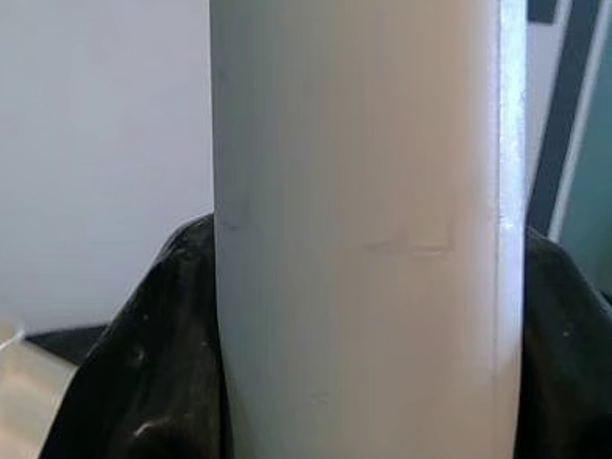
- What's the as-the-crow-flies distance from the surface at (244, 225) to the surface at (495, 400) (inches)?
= 1.2
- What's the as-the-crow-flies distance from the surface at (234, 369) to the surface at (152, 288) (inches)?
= 0.5
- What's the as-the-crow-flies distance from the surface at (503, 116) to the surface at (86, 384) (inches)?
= 1.8
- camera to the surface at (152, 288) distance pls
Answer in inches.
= 2.7
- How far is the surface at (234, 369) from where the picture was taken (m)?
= 0.064
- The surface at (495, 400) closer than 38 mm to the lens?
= no
